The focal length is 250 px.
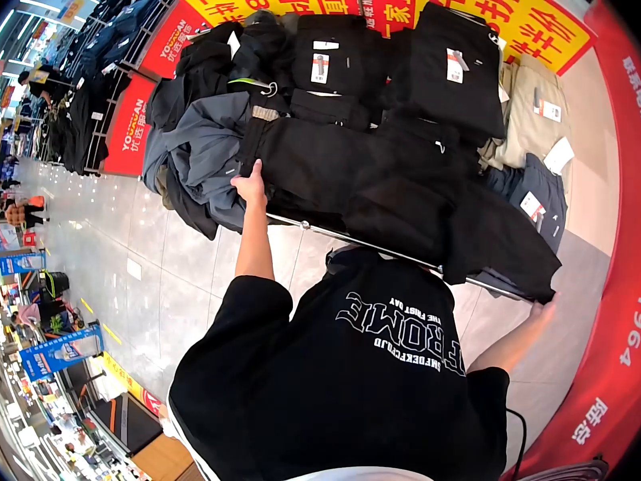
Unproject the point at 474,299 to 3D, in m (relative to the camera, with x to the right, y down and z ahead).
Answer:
(0.906, 0.343, 1.216)

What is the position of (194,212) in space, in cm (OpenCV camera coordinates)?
(-38.4, -8.8, 68.2)

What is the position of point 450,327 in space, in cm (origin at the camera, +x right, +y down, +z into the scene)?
(21.8, 14.4, 35.2)

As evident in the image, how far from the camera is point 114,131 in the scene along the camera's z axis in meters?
1.006

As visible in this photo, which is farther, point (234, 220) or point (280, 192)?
point (280, 192)

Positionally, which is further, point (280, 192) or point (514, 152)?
point (280, 192)

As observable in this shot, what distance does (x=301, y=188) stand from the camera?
2.037ft

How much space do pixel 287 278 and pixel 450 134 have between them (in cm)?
126.5

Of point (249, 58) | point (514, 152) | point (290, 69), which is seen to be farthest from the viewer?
point (290, 69)

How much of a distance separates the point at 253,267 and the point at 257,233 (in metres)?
0.075

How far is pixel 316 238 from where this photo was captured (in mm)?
1431

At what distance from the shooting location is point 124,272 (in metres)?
1.855

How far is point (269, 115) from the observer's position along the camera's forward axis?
0.620 metres

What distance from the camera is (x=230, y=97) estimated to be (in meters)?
0.529

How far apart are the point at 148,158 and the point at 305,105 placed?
59.3cm

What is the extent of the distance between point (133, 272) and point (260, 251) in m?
2.138

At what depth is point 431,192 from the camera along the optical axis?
1.649 feet

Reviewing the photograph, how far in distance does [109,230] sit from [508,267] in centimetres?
314.0

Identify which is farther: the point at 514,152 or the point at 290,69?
the point at 290,69

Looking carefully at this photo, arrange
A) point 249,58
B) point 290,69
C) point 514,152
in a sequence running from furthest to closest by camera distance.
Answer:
1. point 290,69
2. point 249,58
3. point 514,152

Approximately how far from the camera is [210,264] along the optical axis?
64.64 inches

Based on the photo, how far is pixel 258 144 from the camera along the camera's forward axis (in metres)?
0.583

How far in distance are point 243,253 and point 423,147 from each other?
45.7cm
